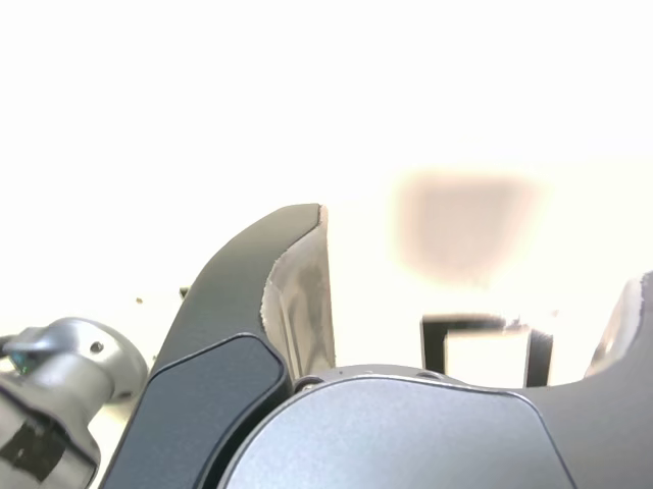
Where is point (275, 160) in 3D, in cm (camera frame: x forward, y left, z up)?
(26.2, 3.1, 5.6)

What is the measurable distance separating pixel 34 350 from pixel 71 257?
0.098 m

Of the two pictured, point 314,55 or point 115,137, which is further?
point 115,137

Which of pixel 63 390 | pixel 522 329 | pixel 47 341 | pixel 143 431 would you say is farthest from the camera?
pixel 47 341

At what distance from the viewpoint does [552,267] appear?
269 millimetres

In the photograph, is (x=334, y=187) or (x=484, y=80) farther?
(x=334, y=187)

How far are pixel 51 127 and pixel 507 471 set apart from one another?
32.8 centimetres

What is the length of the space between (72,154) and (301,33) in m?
0.184

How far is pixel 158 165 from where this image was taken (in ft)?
0.906

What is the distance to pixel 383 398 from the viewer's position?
5.8 cm

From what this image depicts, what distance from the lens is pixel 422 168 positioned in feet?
0.824

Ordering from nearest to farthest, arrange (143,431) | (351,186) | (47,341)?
(143,431)
(351,186)
(47,341)

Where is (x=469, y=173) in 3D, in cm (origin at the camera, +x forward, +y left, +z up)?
(24.8, -9.1, 4.5)

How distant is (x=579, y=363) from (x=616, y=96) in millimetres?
196

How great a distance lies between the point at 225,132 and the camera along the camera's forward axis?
25.8cm

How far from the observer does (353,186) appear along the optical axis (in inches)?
10.37

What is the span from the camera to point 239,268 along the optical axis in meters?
0.090

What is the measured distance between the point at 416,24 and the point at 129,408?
1.430 feet

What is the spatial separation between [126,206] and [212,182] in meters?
0.075

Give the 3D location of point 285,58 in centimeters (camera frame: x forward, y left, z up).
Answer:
(23.1, 2.2, 10.9)

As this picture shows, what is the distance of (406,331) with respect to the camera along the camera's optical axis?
31.2 cm

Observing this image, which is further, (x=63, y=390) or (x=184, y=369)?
(x=63, y=390)

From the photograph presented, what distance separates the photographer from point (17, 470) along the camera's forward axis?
0.900ft
